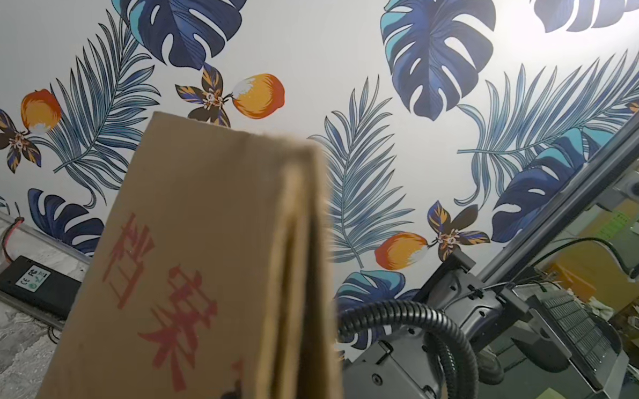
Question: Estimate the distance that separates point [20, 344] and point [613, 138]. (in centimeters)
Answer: My estimate is 96.1 cm.

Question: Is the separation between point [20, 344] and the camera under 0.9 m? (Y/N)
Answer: Y.

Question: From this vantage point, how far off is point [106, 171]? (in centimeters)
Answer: I'd estimate 64.0 cm.

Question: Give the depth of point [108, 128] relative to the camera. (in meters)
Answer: Depth: 0.611 m.

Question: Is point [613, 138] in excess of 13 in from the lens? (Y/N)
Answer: Y.

